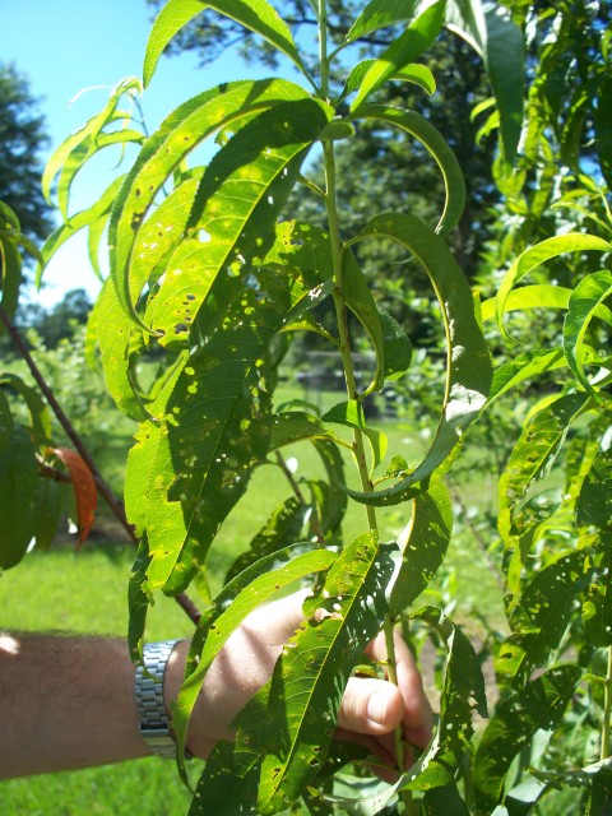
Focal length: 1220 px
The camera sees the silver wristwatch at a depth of 75.9 cm.
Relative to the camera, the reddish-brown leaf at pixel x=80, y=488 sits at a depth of 81.8 cm.
